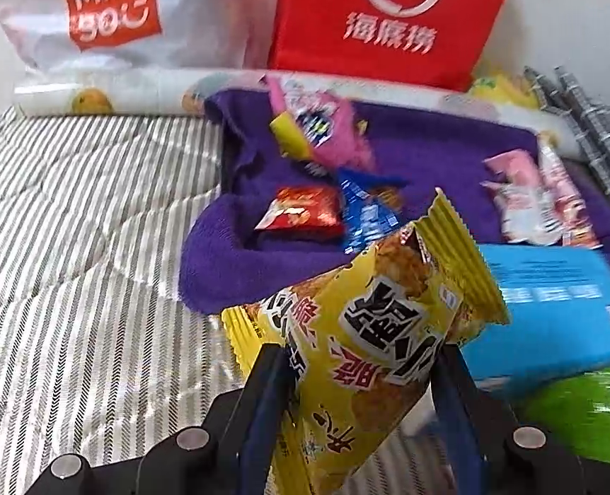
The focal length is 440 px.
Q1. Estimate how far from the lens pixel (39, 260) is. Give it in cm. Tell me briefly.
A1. Pixel (39, 260) sits 24.4 cm from the camera.

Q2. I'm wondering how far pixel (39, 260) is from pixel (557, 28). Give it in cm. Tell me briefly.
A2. Measured in 3D, the distance from pixel (557, 28) to pixel (39, 260) is 69.6 cm.

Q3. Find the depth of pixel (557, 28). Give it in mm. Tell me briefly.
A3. The distance from the camera to pixel (557, 28) is 514 mm.

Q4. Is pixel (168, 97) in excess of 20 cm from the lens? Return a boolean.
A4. True

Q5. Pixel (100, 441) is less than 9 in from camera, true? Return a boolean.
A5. True

